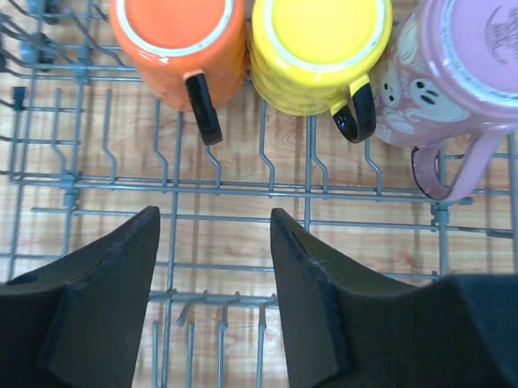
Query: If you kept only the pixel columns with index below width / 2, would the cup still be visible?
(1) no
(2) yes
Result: (1)
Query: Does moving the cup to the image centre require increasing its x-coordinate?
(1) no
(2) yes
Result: (1)
